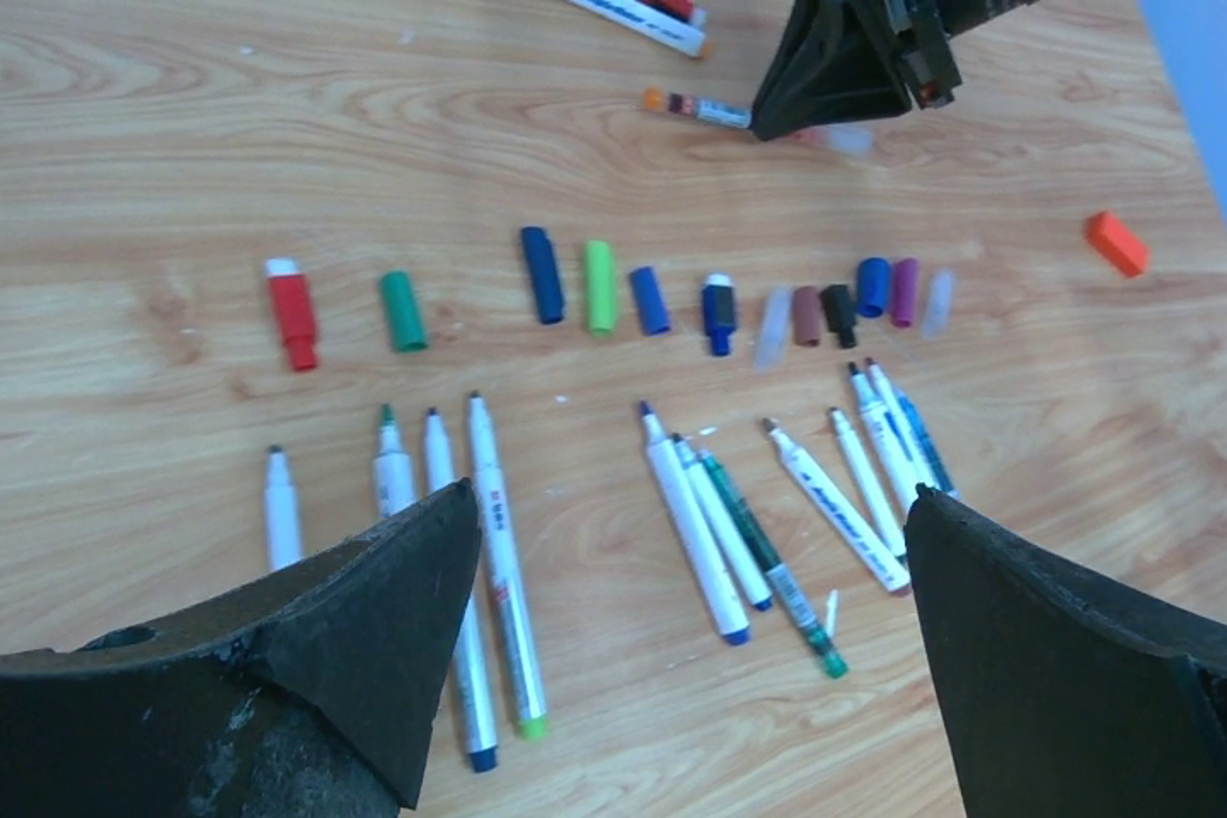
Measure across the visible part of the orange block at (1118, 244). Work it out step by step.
Actual size ≈ 5.4 cm
Endpoints: (1092, 218), (1144, 270)
Size in pixels = √((1144 - 1092)² + (270 - 218)²) = 74 px
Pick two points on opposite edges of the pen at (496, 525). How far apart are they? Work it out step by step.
Actual size ≈ 13.0 cm
Endpoints: (472, 393), (536, 736)
Size in pixels = √((536 - 472)² + (736 - 393)²) = 349 px
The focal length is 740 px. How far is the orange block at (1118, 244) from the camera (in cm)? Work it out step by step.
Distance from the camera = focal length · actual size / size in pixels = 740 · 5.4 / 74 = 54.0 cm
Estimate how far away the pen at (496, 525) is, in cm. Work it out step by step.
Distance from the camera = focal length · actual size / size in pixels = 740 · 13.0 / 349 = 27.6 cm
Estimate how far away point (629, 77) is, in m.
0.375
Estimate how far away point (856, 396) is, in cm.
38.9
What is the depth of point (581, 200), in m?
0.343
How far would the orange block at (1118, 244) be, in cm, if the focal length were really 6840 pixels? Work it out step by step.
Distance from the camera = focal length · actual size / size in pixels = 6840 · 5.4 / 74 = 499.1 cm
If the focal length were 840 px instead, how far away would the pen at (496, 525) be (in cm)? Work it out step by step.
Distance from the camera = focal length · actual size / size in pixels = 840 · 13.0 / 349 = 31.3 cm
